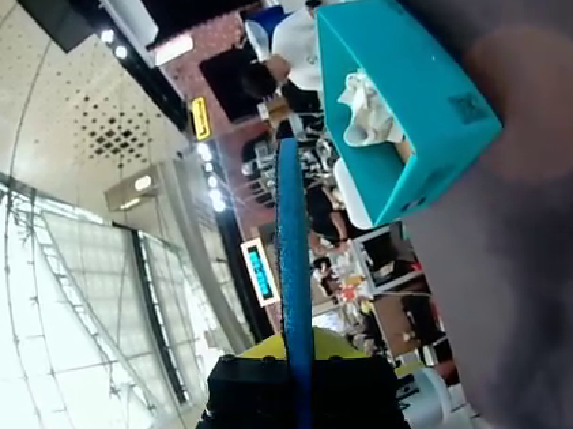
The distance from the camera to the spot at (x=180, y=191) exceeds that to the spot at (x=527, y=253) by 6.48 m.
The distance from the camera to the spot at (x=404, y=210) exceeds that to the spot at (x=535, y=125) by 0.33 m.
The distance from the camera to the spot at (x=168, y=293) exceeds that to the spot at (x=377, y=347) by 3.86 m.
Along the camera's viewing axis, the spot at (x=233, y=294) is 7.30 m out.
